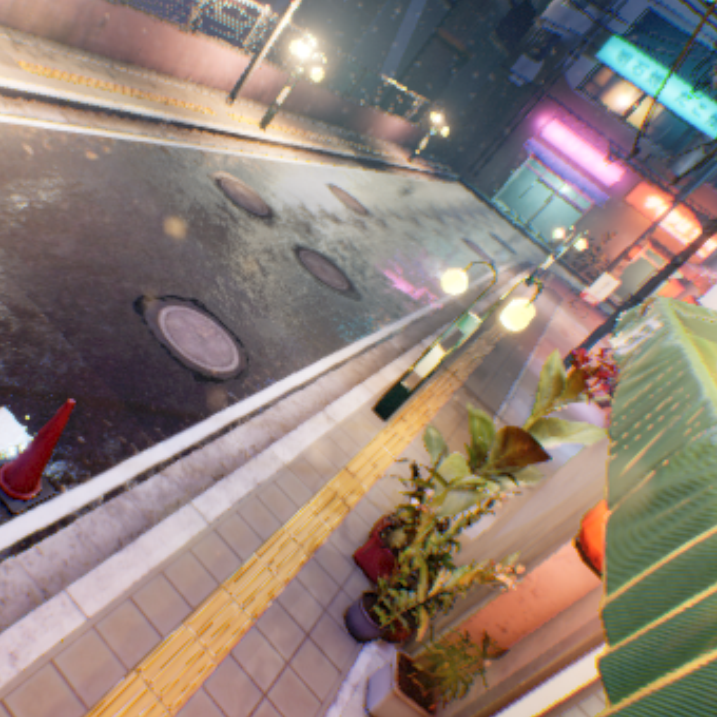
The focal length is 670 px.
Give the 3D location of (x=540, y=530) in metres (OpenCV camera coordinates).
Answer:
(1.23, 1.20, 5.19)

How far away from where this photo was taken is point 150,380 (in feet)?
20.5

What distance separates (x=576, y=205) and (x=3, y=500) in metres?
38.0

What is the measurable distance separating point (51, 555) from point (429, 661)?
272 cm

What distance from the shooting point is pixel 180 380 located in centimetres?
657

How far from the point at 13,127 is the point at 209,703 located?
754 cm

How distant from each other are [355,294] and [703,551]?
11083 millimetres

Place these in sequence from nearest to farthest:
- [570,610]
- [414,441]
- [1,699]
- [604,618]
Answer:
[604,618] → [1,699] → [570,610] → [414,441]

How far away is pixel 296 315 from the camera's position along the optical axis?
974 centimetres

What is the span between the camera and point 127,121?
438 inches

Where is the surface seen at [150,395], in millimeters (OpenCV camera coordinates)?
(-1962, 338, 6073)

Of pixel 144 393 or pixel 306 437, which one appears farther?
pixel 306 437

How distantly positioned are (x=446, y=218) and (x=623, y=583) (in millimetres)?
24981

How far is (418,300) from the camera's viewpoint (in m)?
14.6

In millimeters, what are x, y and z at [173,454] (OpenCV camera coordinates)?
(-1627, 825, 5706)

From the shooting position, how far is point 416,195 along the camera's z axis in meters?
25.4

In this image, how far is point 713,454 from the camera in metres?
1.53

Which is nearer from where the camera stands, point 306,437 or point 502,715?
point 502,715

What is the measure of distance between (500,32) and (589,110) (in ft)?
62.6

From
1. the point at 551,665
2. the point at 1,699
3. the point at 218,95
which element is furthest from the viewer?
the point at 218,95

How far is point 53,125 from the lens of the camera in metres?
9.04

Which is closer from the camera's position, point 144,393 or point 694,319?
point 694,319

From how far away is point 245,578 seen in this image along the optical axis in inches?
195
